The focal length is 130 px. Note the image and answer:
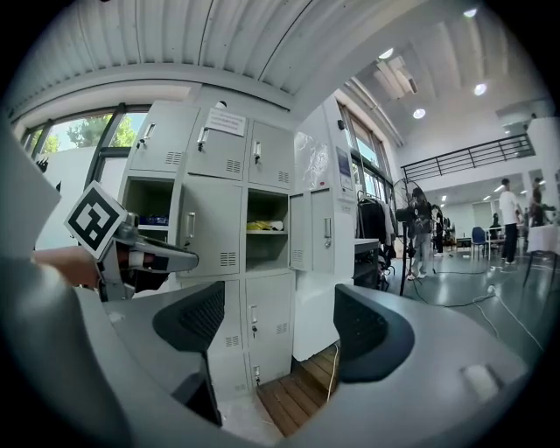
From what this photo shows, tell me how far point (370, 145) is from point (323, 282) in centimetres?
462.3

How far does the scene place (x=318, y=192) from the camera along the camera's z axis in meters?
0.642

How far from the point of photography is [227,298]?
0.536m

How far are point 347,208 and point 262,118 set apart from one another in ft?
5.141

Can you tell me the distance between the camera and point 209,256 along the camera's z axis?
52.2cm

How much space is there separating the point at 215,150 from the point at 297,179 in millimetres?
530

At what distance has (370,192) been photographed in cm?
280.0

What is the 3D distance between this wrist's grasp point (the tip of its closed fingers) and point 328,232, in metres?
0.542

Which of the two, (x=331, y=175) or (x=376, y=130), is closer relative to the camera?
(x=331, y=175)

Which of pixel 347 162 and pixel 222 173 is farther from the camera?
pixel 347 162

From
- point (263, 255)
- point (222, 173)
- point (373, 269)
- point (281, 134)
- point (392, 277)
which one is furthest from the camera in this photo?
point (392, 277)

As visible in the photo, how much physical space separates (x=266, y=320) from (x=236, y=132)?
102.9 cm

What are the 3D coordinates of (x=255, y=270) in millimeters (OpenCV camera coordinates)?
(-124, 253, 647)

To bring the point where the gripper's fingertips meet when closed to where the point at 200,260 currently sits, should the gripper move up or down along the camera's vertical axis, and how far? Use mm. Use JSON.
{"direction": "down", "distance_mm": 112}

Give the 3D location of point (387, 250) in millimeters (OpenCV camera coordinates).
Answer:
(2040, 556, 2072)

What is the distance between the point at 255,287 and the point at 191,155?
2.306 feet

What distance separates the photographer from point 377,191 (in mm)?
3032

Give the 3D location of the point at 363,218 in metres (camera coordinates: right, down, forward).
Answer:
(1.279, -0.046, 1.815)

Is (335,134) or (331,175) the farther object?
(335,134)

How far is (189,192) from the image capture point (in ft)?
1.640

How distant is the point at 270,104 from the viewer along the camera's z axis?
1.281 m

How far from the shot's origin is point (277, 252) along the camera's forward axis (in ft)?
3.059

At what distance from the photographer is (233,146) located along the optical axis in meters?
0.614

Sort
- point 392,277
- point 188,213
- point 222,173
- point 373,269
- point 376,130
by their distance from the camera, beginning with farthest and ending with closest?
point 376,130
point 392,277
point 373,269
point 222,173
point 188,213

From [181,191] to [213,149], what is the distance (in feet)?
0.837

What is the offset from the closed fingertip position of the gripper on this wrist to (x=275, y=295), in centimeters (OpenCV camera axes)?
(-1.5, 34.1, 54.4)

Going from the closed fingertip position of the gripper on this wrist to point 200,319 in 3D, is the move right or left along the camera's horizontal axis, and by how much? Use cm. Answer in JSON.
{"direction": "left", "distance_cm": 3.5}
